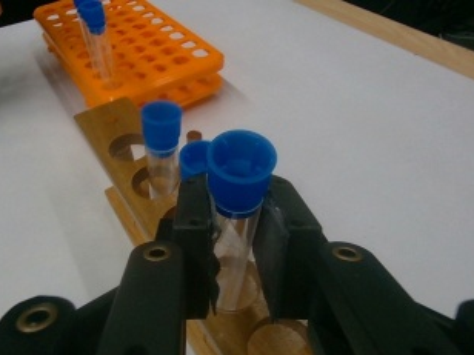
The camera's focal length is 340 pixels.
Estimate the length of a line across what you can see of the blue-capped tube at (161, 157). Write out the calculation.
Actual size ≈ 4.3 cm
Endpoints: (161, 100), (161, 195)
Size in the image = 195 − 100 = 95 px
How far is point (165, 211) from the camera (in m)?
0.15
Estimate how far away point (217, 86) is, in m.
0.33
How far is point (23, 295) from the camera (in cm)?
21.5
